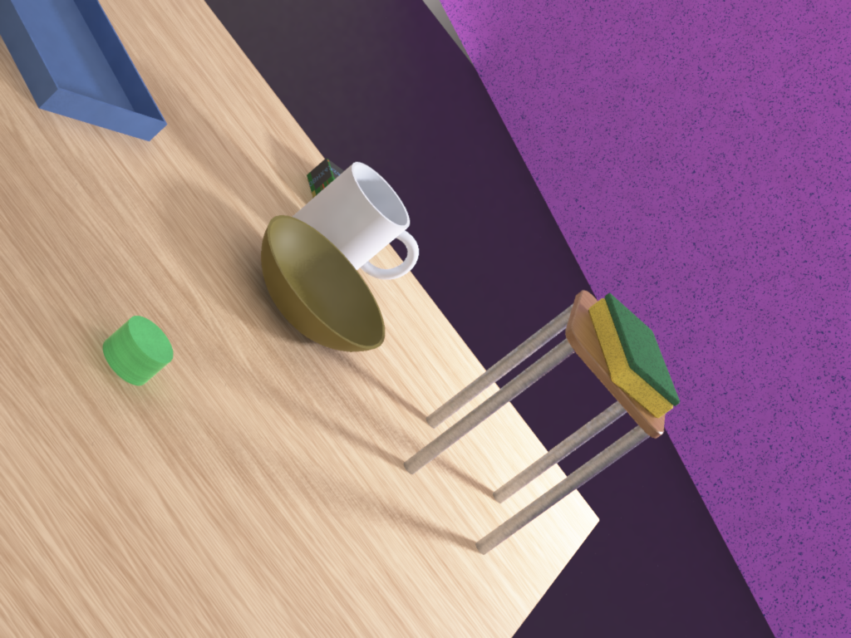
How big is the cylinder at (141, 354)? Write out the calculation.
Physical span ≈ 3.8 cm
Opposite edges: (119, 329), (157, 372)
Span in the image = sqrt((157 - 119)^2 + (372 - 329)^2) = 57 px
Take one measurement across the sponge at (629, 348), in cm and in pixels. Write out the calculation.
Physical span ≈ 11.0 cm
Opposite edges: (608, 293), (656, 417)
Span in the image = sqrt((656 - 608)^2 + (417 - 293)^2) = 133 px
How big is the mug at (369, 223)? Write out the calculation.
Physical span ≈ 11.2 cm
Opposite edges: (325, 187), (416, 261)
Span in the image = sqrt((416 - 325)^2 + (261 - 187)^2) = 117 px
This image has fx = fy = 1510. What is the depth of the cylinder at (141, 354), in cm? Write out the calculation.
Depth = focal length * physical span / span in the image = 1510 * 3.8 / 57 = 100.7 cm
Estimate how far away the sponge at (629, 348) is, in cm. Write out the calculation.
Depth = focal length * physical span / span in the image = 1510 * 11.0 / 133 = 124.9 cm
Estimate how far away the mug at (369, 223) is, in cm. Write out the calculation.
Depth = focal length * physical span / span in the image = 1510 * 11.2 / 117 = 144.5 cm
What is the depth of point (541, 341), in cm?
129.8
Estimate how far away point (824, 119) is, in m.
4.834
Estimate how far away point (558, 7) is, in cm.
570.9
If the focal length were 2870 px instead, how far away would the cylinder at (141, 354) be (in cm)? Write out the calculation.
Depth = focal length * physical span / span in the image = 2870 * 3.8 / 57 = 191.3 cm
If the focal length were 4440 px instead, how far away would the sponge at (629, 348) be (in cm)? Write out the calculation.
Depth = focal length * physical span / span in the image = 4440 * 11.0 / 133 = 367.2 cm
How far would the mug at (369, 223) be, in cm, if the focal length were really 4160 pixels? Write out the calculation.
Depth = focal length * physical span / span in the image = 4160 * 11.2 / 117 = 398.2 cm
